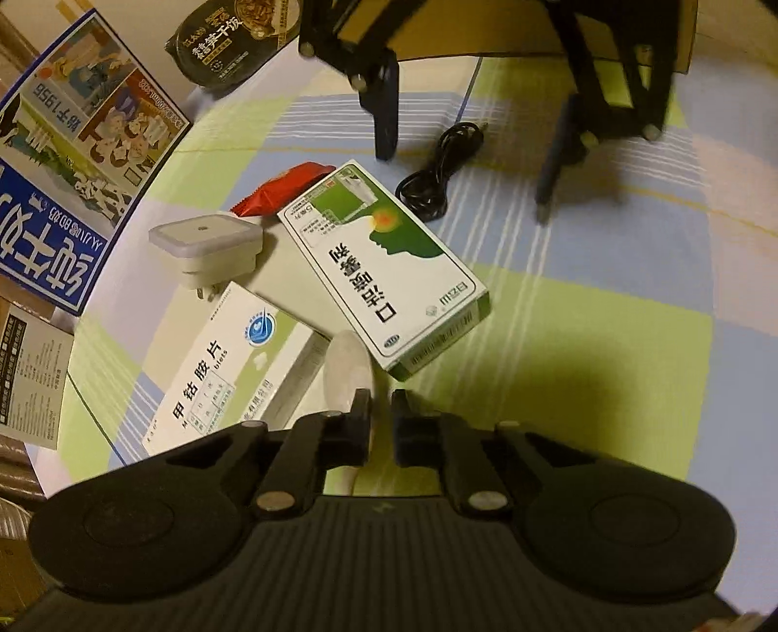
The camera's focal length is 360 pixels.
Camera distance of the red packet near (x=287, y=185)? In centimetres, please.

It's roughly 20.7 cm from the lens.

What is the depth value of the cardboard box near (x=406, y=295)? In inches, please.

I'd estimate 5.8 in.

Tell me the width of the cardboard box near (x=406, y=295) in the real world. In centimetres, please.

Just about 5.2 cm.

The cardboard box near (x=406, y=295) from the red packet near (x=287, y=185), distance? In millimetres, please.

Around 113 mm, point to point.

